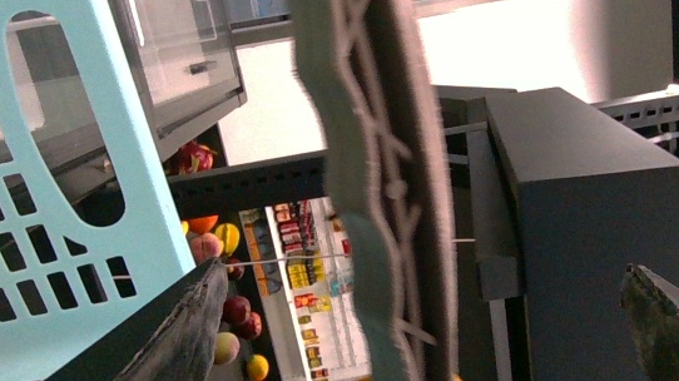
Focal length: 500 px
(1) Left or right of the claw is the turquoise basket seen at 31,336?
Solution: left
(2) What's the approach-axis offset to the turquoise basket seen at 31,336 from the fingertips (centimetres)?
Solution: around 10.5 cm
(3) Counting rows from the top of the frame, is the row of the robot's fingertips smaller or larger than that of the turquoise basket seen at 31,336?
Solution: smaller
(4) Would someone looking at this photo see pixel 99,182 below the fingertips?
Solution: no
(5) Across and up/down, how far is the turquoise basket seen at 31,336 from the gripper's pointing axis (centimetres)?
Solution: left: 19.1 cm / down: 13.5 cm
